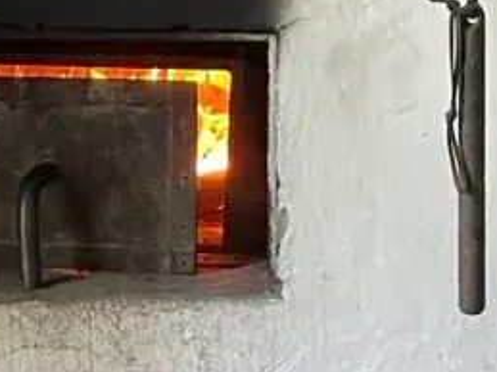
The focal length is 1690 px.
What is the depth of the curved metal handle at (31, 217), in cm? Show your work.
Endpoints: (46, 160), (24, 289)
Physical size ≈ 18.3 cm
Size in pixels = √((46 - 24)² + (289 - 160)²) = 131 px
Depth = focal length × physical size / size in pixels = 1690 × 18.3 / 131 = 236.1 cm
